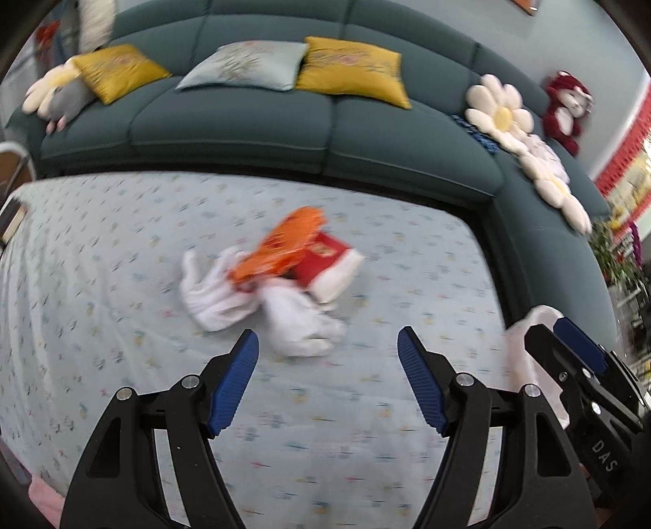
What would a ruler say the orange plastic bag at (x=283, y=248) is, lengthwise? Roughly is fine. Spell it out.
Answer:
one hundred thirteen millimetres
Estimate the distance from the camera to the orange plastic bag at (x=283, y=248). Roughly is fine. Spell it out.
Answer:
two hundred fifty-seven millimetres
